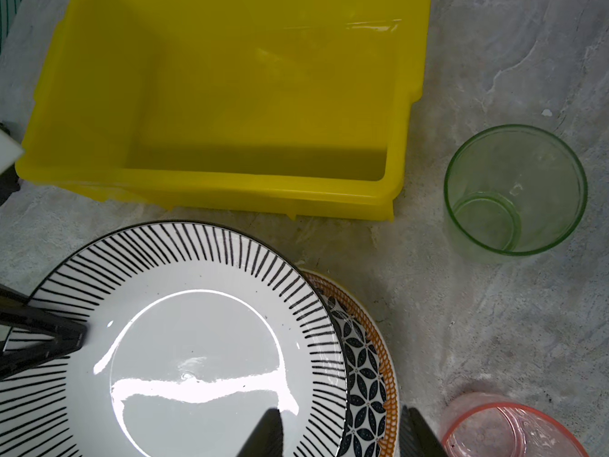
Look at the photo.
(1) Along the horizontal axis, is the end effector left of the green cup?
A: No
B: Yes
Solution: B
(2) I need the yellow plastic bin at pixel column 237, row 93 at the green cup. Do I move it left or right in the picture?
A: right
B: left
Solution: A
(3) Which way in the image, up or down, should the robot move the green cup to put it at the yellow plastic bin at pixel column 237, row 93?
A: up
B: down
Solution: A
